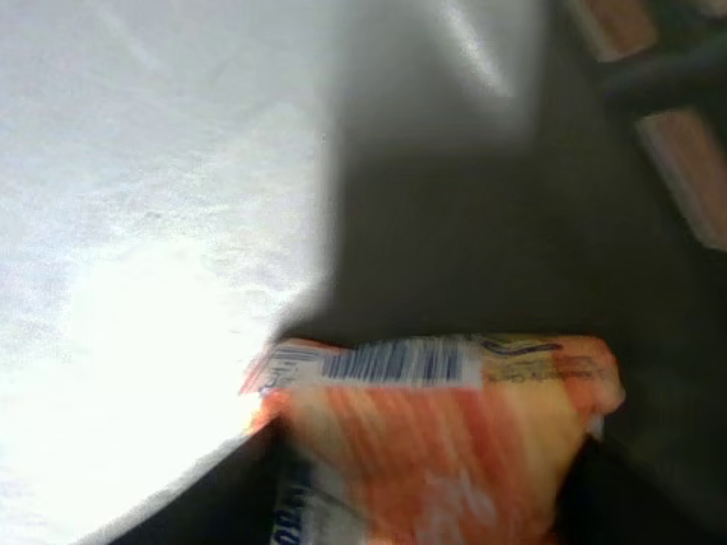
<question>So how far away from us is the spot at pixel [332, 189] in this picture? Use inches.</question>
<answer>About 3.8 inches from the camera.</answer>
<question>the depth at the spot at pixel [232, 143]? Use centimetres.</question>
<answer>I'd estimate 9.5 centimetres.</answer>
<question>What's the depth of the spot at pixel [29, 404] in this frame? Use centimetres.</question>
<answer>11.2 centimetres.</answer>
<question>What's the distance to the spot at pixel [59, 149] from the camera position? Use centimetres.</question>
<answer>The camera is 9.8 centimetres from the spot at pixel [59, 149].</answer>
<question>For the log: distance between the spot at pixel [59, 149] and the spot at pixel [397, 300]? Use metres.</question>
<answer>Somewhere around 0.070 metres.</answer>
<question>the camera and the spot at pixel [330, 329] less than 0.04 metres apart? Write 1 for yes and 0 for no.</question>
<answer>0</answer>
